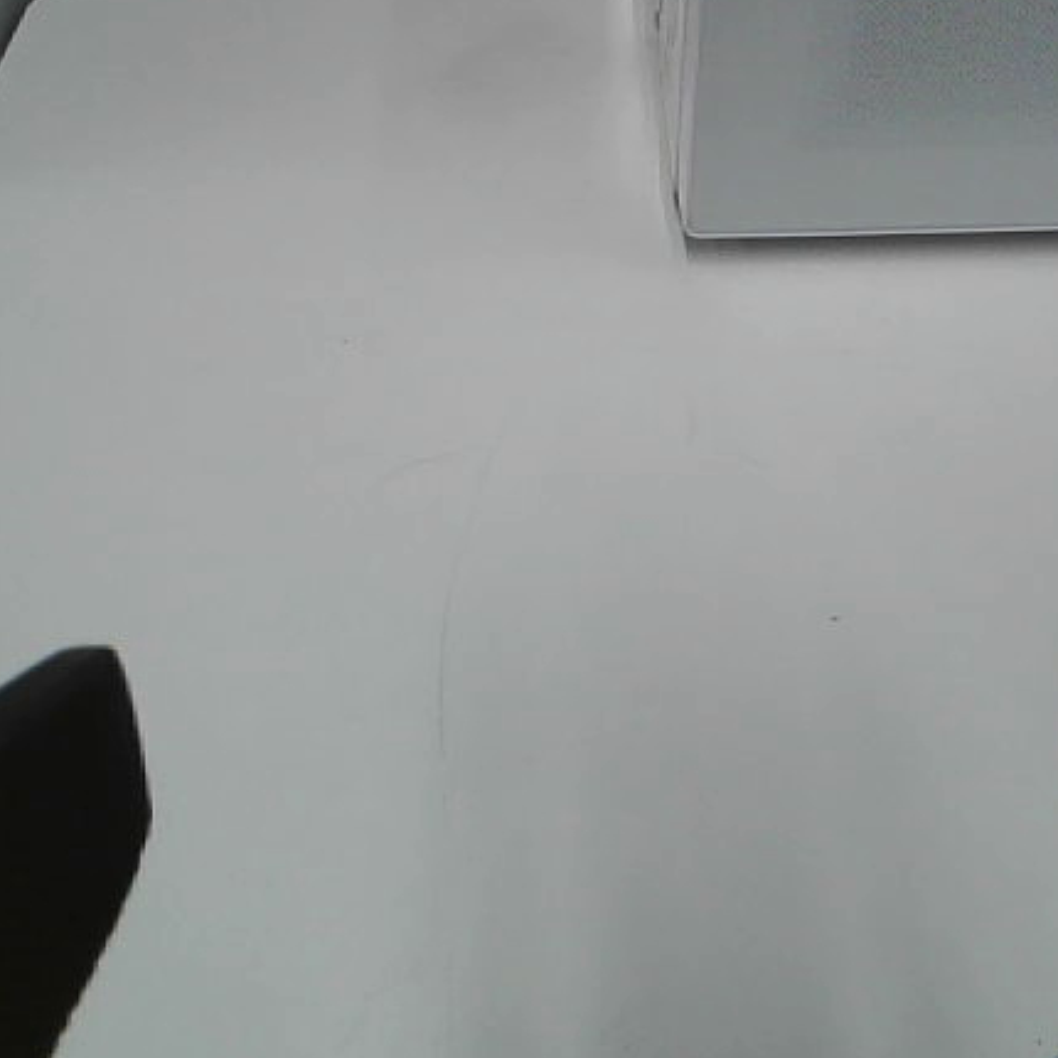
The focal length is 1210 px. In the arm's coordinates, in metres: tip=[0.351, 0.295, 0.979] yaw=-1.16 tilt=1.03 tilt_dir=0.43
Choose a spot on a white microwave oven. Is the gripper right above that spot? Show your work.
White microwave oven: at (1039, 72)
Spot straight below the gripper: below the picture
Offset right in the picture ≈ 0.164 m
Offset up in the picture ≈ 0.362 m
Picture right, in the arm's axes = (cos(yaw), sin(yaw)) = (cos(-1.16), sin(-1.16)) = (0.399, -0.917)
Picture up, in the arm's axes = (-sin(yaw), cos(yaw)) = (0.917, 0.399)
Move = offset right * picture right + offset up * picture up = 0.164 * (0.399, -0.917) + 0.362 * (0.917, 0.399) = (0.397, -0.006) m
Target = tip + move = (0.351, 0.295) + (0.397, -0.006) = (0.748, 0.289) m
Distance to move = sqrt(0.397^2 + (-0.006)^2) = 0.397 m
Lined up (within 0.02 m)? 0.397 >= 0.02, so no
